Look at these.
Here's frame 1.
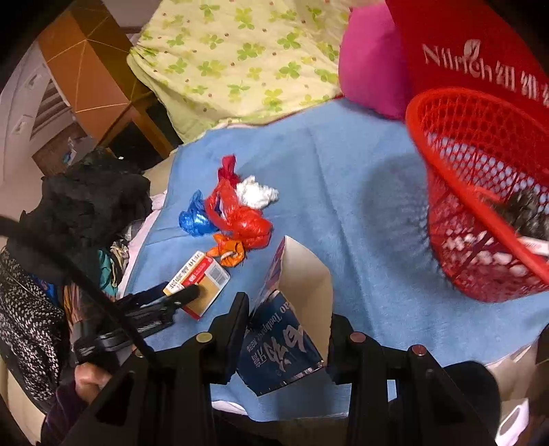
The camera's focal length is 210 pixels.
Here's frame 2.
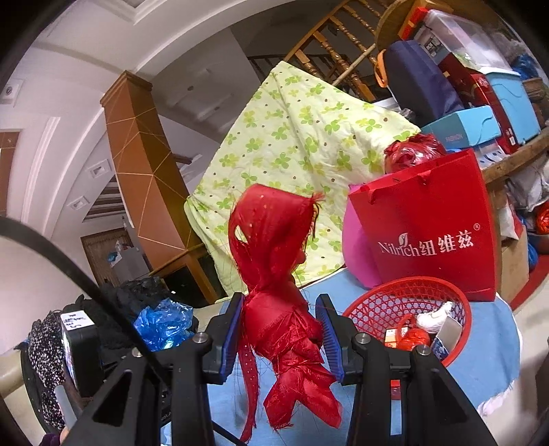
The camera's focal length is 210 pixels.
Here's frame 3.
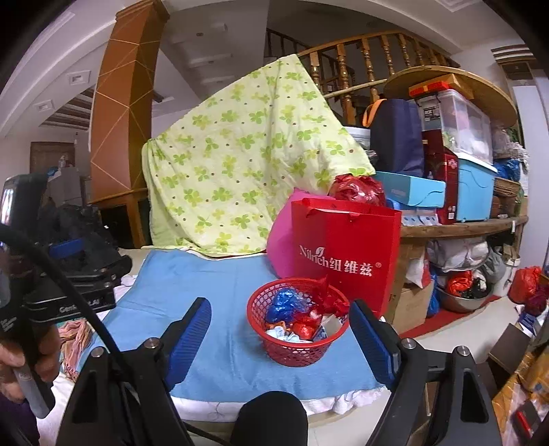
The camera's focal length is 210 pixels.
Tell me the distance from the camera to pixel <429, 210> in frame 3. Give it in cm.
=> 71.6 centimeters
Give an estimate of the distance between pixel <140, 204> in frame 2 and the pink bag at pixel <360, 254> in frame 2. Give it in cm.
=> 143.6 centimeters
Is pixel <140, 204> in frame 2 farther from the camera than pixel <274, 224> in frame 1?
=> yes
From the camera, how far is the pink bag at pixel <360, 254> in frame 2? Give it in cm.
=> 66.0 centimeters
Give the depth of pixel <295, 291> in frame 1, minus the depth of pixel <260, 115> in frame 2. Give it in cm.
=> -115.6 centimeters
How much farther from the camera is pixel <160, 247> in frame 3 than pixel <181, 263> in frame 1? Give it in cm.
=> 76.2 centimeters
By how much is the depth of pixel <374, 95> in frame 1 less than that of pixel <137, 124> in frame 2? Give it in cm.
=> 79.2 centimeters
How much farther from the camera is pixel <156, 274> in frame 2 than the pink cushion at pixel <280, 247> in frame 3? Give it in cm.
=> 46.8 centimeters
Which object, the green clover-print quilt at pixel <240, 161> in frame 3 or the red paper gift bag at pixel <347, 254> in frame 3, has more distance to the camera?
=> the green clover-print quilt
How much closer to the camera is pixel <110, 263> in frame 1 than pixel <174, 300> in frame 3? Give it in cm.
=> 21.8 centimeters
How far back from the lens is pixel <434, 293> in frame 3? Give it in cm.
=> 103.2 centimeters
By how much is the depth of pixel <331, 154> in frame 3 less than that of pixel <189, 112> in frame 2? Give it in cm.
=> 184.9 centimeters
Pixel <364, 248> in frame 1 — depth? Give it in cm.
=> 22.5 centimeters
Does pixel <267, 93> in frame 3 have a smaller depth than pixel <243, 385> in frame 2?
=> no
